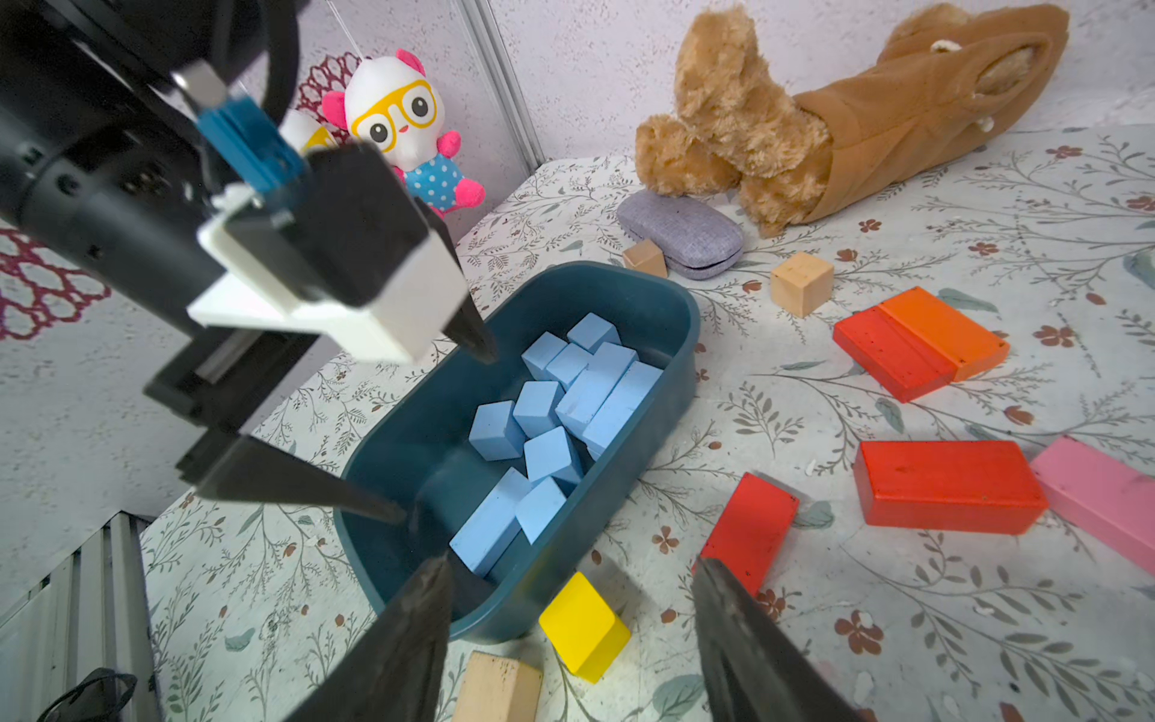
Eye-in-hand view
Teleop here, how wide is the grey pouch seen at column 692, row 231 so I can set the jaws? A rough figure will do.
0.06m
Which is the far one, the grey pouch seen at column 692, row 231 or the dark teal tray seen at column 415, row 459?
the grey pouch
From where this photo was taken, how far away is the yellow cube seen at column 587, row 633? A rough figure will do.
0.19m
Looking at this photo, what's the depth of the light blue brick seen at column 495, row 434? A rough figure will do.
0.29m
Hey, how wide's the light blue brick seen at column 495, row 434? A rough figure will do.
0.04m
